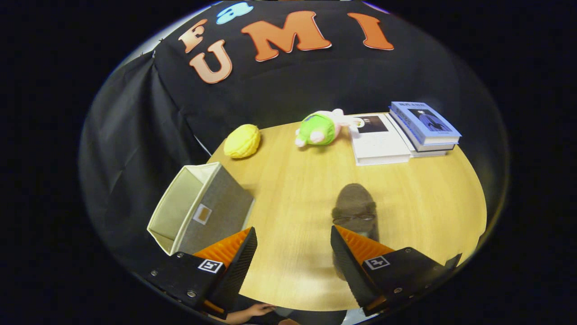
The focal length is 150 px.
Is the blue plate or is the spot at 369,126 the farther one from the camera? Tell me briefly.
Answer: I can't find the blue plate in this picture.
